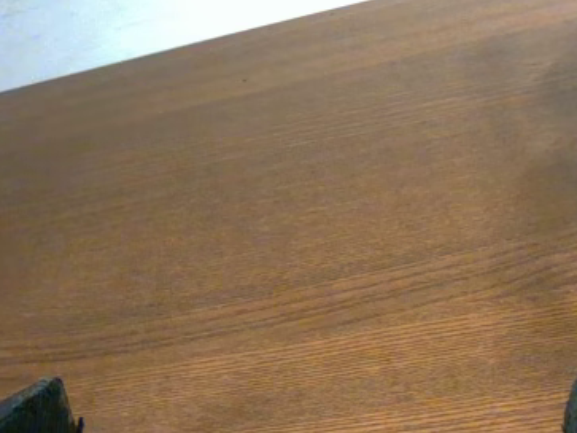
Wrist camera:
Comparing the spot at 385,249 and the spot at 442,325, the more distant object is the spot at 385,249.
The estimated depth of the spot at 495,182 from the camera is 320 mm.
From the viewpoint, the spot at 85,284 is farther than the spot at 491,362 by approximately 121 mm.
As the crow flies, the spot at 442,325 to the spot at 85,284 is 238 mm.
From the viewpoint of this photo, the spot at 277,284 is 310 mm away.
